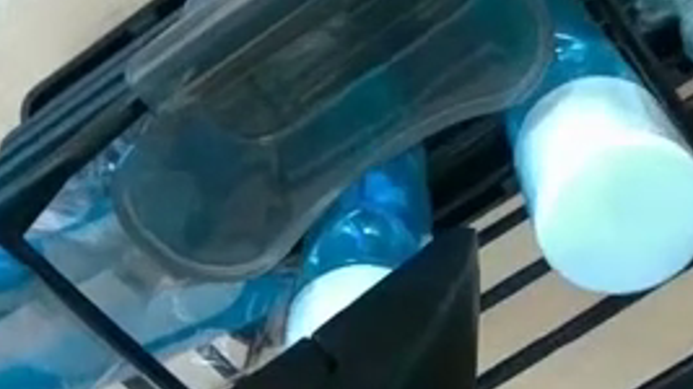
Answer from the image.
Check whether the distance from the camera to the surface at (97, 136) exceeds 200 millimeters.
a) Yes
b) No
b
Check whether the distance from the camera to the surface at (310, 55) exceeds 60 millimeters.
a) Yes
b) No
a
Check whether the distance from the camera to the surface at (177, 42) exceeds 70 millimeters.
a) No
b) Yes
b
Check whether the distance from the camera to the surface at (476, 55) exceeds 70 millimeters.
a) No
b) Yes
b
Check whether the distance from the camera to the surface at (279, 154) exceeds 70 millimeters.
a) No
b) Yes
b
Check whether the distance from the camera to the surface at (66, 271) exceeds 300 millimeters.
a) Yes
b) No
b
